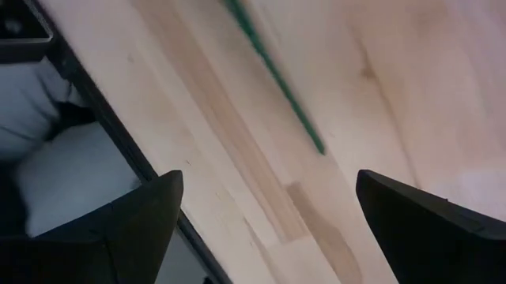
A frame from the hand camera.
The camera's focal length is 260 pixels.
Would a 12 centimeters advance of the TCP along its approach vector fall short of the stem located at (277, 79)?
No
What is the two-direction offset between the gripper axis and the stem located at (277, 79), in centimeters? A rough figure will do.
1 centimeter right / 3 centimeters up
